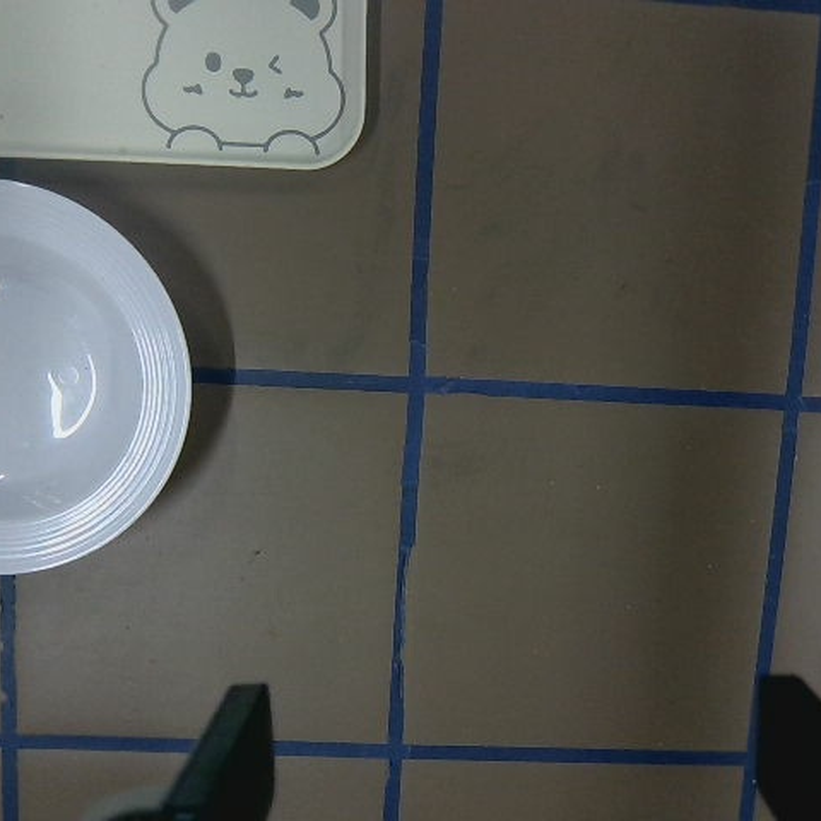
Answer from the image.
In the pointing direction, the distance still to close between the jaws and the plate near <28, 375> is 0.318 m.
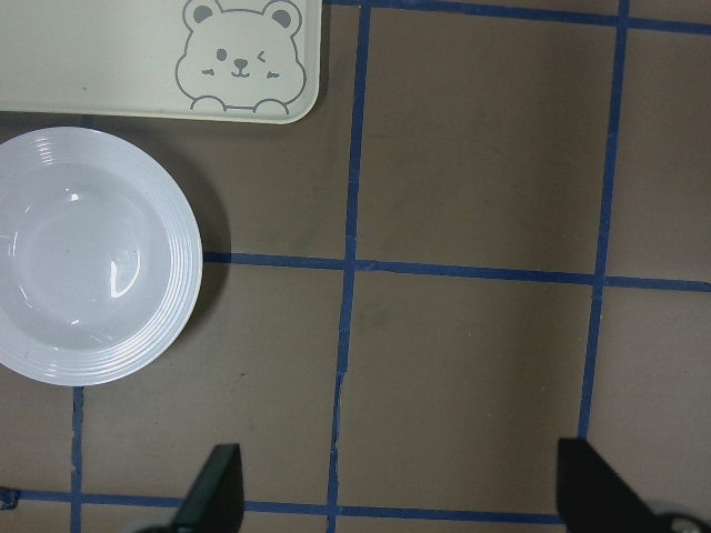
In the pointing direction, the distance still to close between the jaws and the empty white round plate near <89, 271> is 0.315 m.
